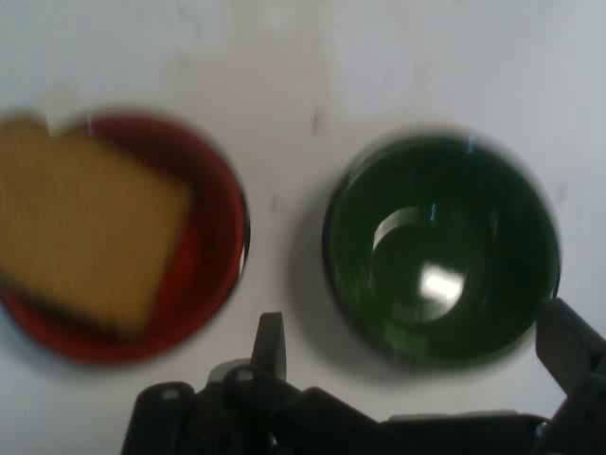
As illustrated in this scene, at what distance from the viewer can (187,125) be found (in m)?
0.409

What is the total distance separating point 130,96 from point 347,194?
6.95 inches

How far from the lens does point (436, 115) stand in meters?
0.425

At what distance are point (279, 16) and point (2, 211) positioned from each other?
24.1 cm

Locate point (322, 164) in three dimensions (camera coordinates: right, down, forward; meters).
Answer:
(0.013, -0.045, 0.409)

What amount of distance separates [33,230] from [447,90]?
300 millimetres

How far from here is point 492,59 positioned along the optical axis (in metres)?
0.444

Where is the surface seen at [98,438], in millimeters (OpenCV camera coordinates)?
(-125, 129, 352)

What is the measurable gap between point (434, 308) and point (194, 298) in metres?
0.157

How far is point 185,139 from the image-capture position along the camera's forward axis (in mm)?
360

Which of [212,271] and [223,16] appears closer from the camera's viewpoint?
[212,271]

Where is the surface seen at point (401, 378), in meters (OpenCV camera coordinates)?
(0.063, 0.099, 0.374)

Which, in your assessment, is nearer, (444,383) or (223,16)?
(444,383)

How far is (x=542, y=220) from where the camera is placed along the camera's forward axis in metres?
0.360

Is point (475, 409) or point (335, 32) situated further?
point (335, 32)

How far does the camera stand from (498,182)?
371 millimetres

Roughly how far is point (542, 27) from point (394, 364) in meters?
0.290

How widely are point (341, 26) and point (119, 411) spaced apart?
316 millimetres

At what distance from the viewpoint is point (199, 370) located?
0.367 m

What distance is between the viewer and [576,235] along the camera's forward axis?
16.11 inches

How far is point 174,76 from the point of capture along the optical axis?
0.418 m
